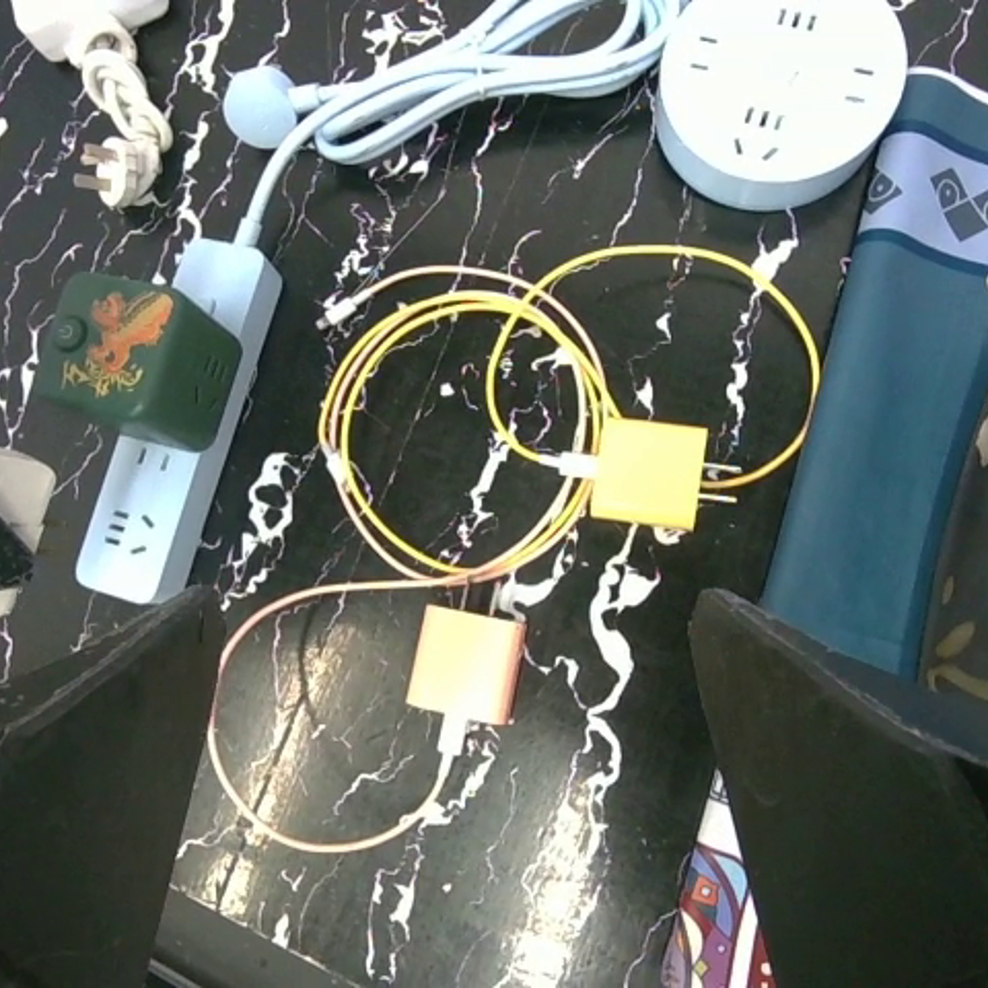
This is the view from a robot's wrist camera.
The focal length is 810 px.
**Would the claim 'the dark green cube plug sits to the left of the white adapter block @ (779,91) from the camera's view' be accurate?**
Yes.

**Cropping away the half of the image with the dark green cube plug, which half would be kept, left or right?**
Right.

